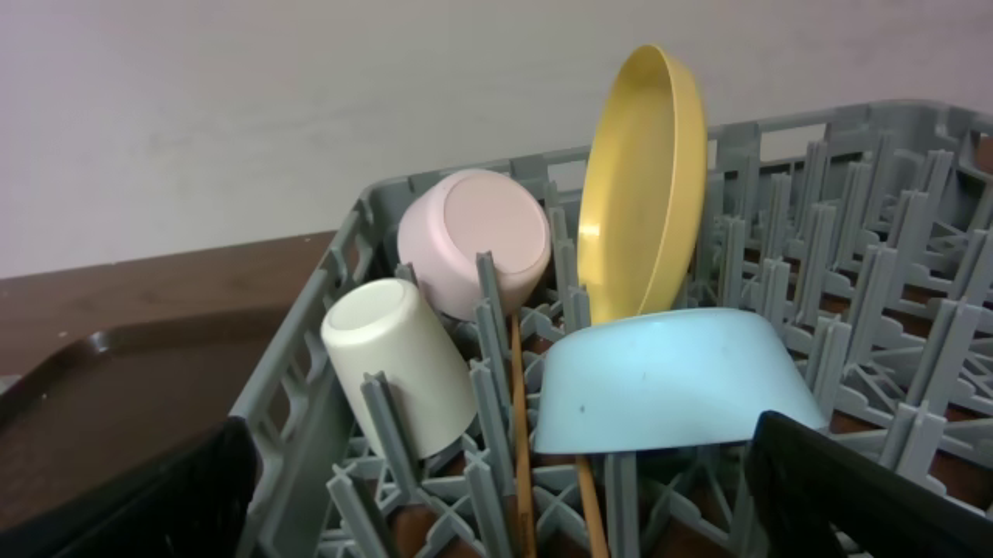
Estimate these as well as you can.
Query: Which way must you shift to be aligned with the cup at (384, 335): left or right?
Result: Looks like left.
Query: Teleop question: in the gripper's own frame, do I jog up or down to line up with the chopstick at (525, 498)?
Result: It's down in the gripper's frame.
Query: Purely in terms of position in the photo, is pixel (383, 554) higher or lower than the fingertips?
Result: Pixel (383, 554) is lower in the photo.
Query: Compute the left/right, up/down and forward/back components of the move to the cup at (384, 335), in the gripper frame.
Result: Move the gripper 55 millimeters left, 60 millimeters down and 144 millimeters forward.
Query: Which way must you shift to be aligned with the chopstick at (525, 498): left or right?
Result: Looks like right.
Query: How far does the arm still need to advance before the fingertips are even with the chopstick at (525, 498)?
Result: 109 millimeters in the pointing direction.
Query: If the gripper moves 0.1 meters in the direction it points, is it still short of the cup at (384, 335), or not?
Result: yes
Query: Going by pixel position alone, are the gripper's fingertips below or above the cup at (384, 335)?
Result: The gripper's fingertips appear below the cup at (384, 335) in the frame.
